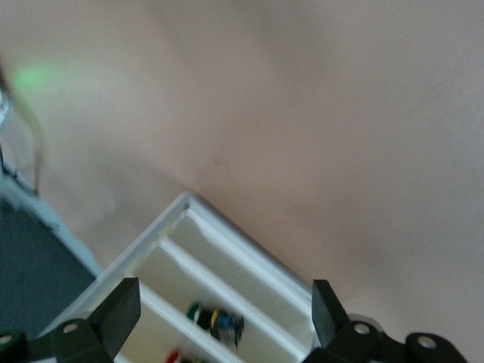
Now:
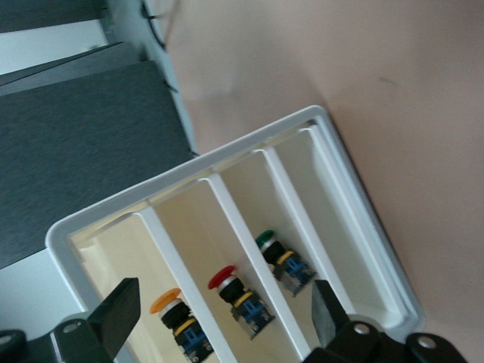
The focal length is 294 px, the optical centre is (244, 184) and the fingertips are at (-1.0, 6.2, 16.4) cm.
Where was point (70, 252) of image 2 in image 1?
out of view
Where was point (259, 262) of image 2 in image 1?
[197, 331]
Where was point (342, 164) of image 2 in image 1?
[225, 227]
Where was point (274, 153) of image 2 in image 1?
[170, 241]
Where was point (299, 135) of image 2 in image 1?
[183, 219]
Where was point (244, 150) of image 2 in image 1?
[145, 248]
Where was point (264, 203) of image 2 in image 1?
[180, 284]
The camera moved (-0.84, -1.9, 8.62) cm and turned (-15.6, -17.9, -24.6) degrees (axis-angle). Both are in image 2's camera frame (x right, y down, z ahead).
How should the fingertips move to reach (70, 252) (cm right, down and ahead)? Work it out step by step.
In image 1: out of view, so can't triangulate
Depth ≈ 20.6 cm
Right of the camera = (x - centre x) × depth / focal length = (70 - 244) × 20.6 / 294 = -12.2 cm
Down from the camera = (y - centre y) × depth / focal length = (252 - 184) × 20.6 / 294 = 4.8 cm
From the fingertips = (right, down, depth) - fingertips = (-12.2, 4.8, 20.6) - (-1.0, 6.2, 16.4) = (-11.2, -1.4, 4.2) cm
If I closed now, would that point be between the fingertips? no
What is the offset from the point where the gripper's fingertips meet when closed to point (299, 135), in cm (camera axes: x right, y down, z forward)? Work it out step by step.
In image 1: (183, 219)
Lens distortion: small
With the camera's turn undone = (183, 219) rotated by (15.6, 17.9, 24.6) degrees = (282, 131)
Disparity in x = 282 - 299 = -17 px
Pixels from centre = 282 - 244 = 38 px
Depth = (focal length × move right - pixels from centre × move ahead) / disparity = (294 × (-0.84) - 38 × 8.62) / (-17) = (-246.96 - 327.56) / (-17) = -574.52 / (-17) = 33.8 cm
Right of the camera = (x - centre x) × depth / focal length = (299 - 244) × 33.8 / 294 = 6.3 cm
Down from the camera = (y - centre y) × depth / focal length = (135 - 184) × 33.8 / 294 = -5.6 cm
From the fingertips = (right, down, depth) - fingertips = (6.3, -5.6, 33.8) - (-1.0, 6.2, 16.4) = (7.3, -11.8, 17.4) cm
If I closed now, would that point be between the fingertips? no
